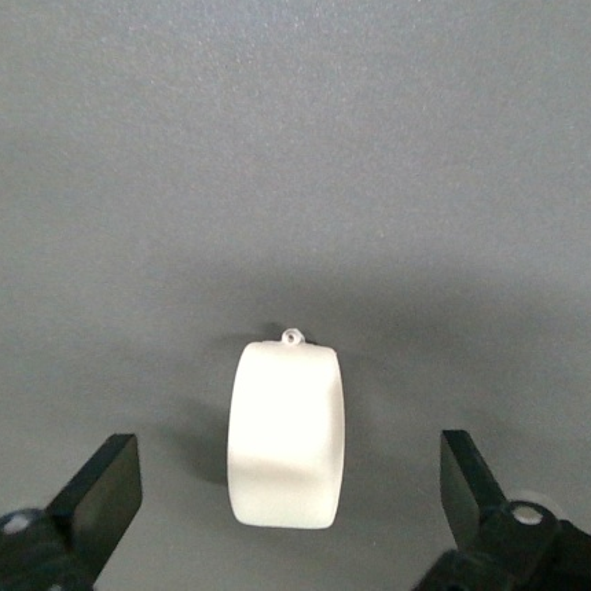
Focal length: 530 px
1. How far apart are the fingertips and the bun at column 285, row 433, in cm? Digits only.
1.1
